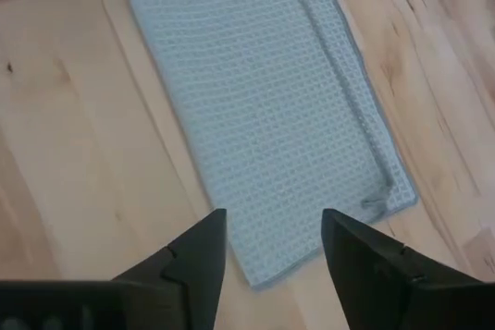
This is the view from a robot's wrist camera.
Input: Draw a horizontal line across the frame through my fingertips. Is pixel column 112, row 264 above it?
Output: No.
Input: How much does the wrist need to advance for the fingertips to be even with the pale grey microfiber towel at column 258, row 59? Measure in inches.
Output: Roughly 7.2 inches.
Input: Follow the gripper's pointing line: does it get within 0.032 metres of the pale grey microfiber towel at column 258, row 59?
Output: no
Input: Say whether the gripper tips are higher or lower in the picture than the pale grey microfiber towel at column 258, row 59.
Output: Lower.
